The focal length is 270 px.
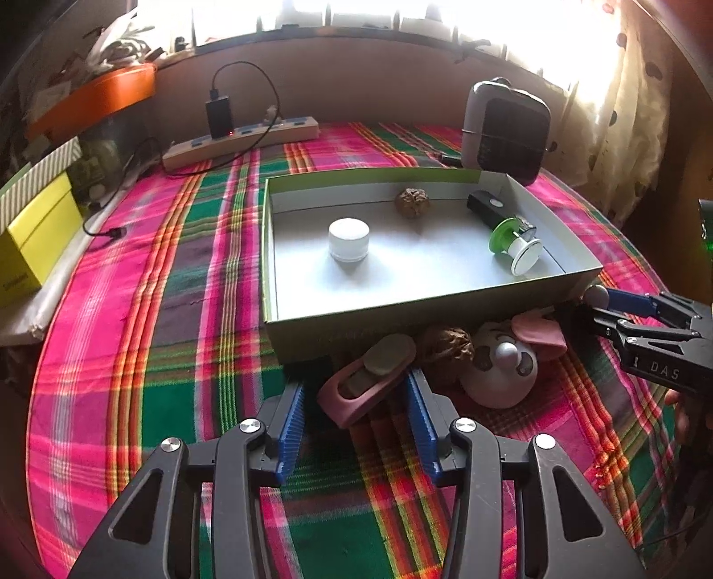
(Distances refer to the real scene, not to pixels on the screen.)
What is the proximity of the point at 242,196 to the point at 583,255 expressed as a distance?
0.318 metres

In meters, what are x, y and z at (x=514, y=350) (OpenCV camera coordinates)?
(0.076, 0.023, 0.115)

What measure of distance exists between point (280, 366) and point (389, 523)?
0.305ft

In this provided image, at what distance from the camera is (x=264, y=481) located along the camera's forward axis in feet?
0.212

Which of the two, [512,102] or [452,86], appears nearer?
[512,102]

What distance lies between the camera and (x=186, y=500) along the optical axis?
49mm

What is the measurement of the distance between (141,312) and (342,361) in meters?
0.146

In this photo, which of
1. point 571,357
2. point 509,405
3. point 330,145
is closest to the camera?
point 509,405

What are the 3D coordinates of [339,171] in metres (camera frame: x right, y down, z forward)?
(-0.014, -0.107, 0.207)

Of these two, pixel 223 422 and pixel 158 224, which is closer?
pixel 223 422

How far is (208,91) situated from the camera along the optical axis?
0.362m

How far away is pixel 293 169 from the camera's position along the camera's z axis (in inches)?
11.29

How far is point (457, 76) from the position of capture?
0.427 metres

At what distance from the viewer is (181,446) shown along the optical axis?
62 mm

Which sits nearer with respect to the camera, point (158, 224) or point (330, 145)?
point (158, 224)

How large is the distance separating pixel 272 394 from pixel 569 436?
166 millimetres

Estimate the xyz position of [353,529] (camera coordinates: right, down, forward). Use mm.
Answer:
(-1, 94, 86)

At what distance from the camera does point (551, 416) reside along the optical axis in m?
0.117

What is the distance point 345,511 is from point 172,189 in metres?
0.374

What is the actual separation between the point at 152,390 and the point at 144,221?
0.207 metres

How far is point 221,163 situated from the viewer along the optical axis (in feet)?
1.035

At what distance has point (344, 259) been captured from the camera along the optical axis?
0.180 meters

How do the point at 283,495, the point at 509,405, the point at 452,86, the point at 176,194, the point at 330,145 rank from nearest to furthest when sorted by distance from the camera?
1. the point at 283,495
2. the point at 509,405
3. the point at 176,194
4. the point at 330,145
5. the point at 452,86
